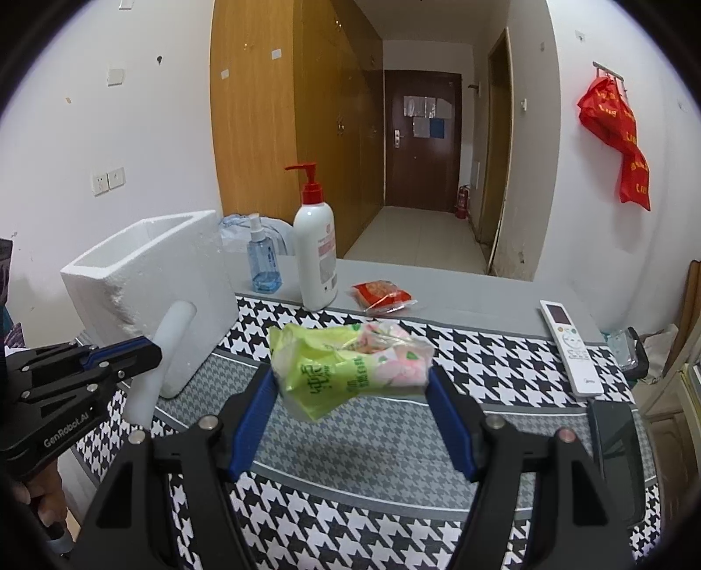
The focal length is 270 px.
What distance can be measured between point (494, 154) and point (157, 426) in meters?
2.831

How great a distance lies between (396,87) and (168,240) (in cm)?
382.8

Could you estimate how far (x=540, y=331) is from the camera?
31.9 cm

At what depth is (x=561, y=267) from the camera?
40.19 inches

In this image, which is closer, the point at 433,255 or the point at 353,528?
the point at 353,528

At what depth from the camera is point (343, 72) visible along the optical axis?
1.542 metres

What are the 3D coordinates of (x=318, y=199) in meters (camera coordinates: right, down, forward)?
(-0.040, -0.122, 0.316)

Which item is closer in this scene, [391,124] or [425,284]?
[425,284]

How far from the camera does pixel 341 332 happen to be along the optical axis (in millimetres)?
118

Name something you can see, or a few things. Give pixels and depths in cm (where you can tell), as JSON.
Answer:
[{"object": "white foam box", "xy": [149, 281], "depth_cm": 20.2}, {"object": "white remote", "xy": [570, 347], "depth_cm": 26.0}, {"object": "dark phone", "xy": [618, 443]}]

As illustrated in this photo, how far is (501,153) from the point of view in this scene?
1977 millimetres

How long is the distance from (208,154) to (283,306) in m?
1.478

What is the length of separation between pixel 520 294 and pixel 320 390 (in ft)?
1.403

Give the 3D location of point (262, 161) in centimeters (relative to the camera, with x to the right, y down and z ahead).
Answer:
(-49.8, -76.9, 130.8)

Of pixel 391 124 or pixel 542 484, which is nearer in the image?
pixel 542 484

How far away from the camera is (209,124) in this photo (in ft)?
3.969

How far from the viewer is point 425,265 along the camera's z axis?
2.133 metres

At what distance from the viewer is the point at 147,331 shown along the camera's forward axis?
0.669 feet
